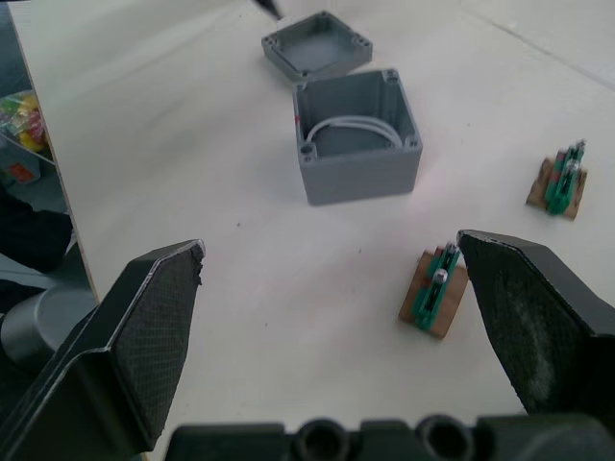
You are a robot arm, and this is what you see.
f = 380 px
Question: which one is more distant the spot at (307, 204) or the spot at (560, 279)
Answer: The spot at (307, 204).

Question: Of the two, the spot at (141, 340) and the spot at (130, 83), which one is farther back?
Answer: The spot at (130, 83).

Question: Can you tell how far the spot at (332, 179) is from the camera? No need to be exact.
Answer: About 228 mm.

Question: Between the spot at (362, 155) and the spot at (86, 92), which is at greater depth?
Answer: The spot at (86, 92).

